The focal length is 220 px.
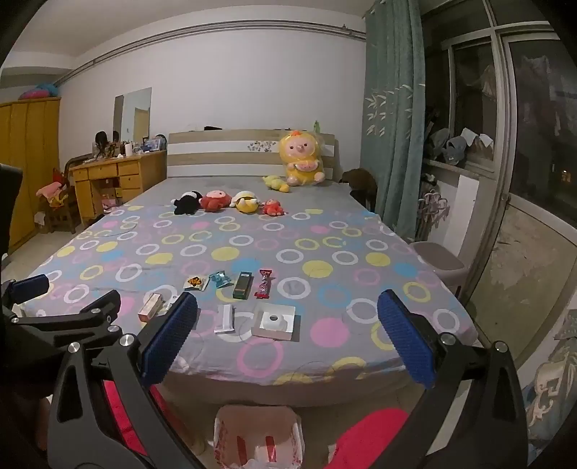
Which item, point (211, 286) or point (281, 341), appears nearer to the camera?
point (281, 341)

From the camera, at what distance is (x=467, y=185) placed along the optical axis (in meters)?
0.911

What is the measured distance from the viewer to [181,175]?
217.8 cm

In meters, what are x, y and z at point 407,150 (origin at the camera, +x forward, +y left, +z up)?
(1.282, -0.796, 0.548)

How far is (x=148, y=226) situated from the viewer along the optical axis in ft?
3.371

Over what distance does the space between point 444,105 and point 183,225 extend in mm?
1949

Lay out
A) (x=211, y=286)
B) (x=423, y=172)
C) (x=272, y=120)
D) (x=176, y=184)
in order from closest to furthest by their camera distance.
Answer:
(x=211, y=286) < (x=423, y=172) < (x=176, y=184) < (x=272, y=120)

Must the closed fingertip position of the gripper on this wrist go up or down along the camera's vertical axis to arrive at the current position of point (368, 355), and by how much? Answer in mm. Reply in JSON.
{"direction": "down", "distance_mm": 256}

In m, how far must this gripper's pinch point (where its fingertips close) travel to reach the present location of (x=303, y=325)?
0.454

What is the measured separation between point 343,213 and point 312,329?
96.7 cm

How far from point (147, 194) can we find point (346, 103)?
6.996 ft

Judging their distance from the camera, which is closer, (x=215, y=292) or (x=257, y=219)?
(x=215, y=292)

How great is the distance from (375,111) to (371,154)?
0.450 m

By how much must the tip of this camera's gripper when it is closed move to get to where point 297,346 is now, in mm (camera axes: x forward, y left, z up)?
(341, -17, -232)

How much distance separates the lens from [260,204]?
1421mm

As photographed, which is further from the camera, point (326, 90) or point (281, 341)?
point (326, 90)

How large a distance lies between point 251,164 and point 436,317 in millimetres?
2079

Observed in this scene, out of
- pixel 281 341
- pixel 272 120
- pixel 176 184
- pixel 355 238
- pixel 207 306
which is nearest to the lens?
pixel 281 341

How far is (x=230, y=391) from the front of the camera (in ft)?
1.402

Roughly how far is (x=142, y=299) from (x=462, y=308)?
103.4 cm

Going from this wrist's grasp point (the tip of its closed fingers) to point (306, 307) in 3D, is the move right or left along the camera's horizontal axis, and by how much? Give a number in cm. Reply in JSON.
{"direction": "right", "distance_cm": 4.7}

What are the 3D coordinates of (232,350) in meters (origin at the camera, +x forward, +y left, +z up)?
(0.444, 0.130, -0.271)

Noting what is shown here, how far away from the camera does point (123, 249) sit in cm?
78.1

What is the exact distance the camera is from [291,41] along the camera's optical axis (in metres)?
1.735

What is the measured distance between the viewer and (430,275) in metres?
0.740

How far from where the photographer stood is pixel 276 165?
2.199 m

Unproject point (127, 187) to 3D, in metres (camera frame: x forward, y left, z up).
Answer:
(1.757, 1.621, 0.445)
